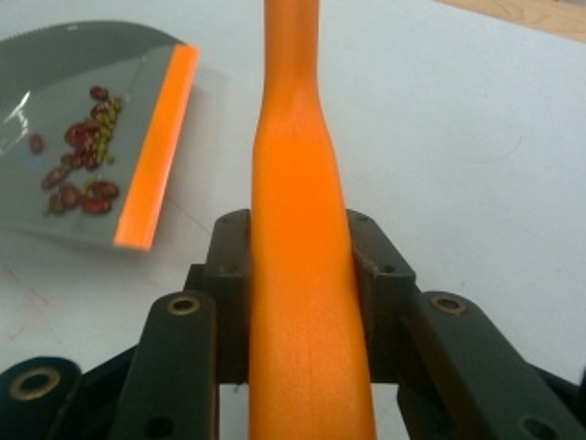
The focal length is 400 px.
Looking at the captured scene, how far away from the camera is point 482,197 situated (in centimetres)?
22.9

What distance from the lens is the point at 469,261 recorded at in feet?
0.67

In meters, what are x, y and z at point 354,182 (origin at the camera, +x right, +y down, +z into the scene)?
(0.035, -0.022, 0.237)

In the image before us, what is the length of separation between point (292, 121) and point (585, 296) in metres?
0.17

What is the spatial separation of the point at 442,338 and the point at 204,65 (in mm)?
305

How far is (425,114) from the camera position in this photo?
0.27m

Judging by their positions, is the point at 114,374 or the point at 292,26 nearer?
the point at 114,374

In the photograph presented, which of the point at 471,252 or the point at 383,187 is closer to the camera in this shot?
the point at 471,252

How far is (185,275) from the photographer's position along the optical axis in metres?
0.20

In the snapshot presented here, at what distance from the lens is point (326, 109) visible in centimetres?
27.8

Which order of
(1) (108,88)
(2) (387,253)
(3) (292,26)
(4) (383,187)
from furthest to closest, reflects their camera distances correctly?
(1) (108,88), (4) (383,187), (3) (292,26), (2) (387,253)

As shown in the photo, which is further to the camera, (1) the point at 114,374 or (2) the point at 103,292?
(2) the point at 103,292

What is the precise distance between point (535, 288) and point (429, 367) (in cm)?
16.0

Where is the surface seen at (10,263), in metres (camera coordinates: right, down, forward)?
(-0.158, 0.024, 0.207)

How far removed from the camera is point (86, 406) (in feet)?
0.19

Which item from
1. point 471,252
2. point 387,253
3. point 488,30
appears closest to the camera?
point 387,253

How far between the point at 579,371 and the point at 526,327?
0.077ft

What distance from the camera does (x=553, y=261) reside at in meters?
0.20

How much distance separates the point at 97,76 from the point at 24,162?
0.08 m

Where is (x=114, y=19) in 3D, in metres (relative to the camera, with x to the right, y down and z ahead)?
(-0.172, -0.193, 0.367)

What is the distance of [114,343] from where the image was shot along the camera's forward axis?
18.0cm

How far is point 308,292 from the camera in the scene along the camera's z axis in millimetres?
81

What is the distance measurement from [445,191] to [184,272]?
0.15 meters
